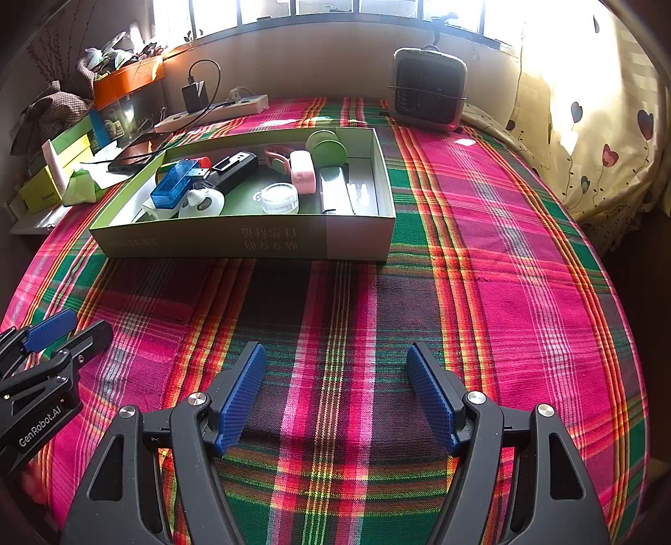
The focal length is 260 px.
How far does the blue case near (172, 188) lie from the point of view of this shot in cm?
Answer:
16.6 centimetres
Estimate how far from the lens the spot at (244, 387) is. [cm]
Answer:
8.7 centimetres
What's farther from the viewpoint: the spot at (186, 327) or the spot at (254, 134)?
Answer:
the spot at (254, 134)
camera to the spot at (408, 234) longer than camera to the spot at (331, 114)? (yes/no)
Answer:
no
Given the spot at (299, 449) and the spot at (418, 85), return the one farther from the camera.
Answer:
the spot at (418, 85)
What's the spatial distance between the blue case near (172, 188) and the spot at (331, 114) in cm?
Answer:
31.4 centimetres
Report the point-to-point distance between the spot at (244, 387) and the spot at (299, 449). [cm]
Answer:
3.9 centimetres
